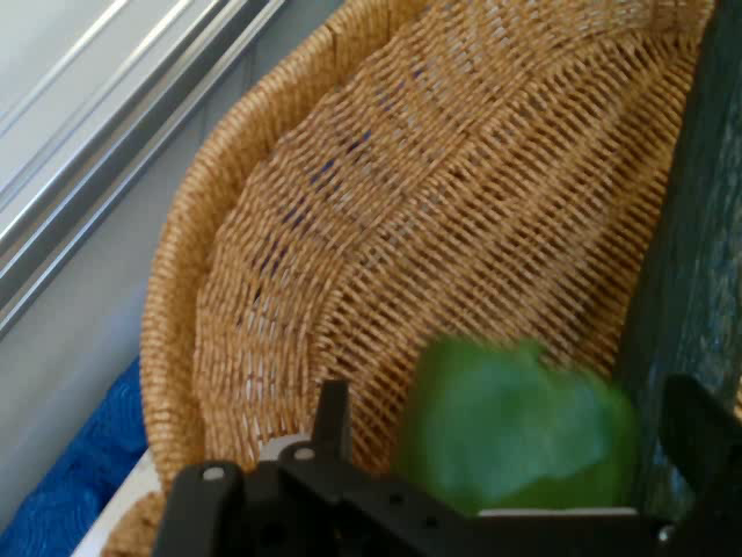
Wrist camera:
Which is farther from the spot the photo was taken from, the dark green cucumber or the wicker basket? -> the wicker basket
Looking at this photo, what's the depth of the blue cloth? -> ~47.9 cm
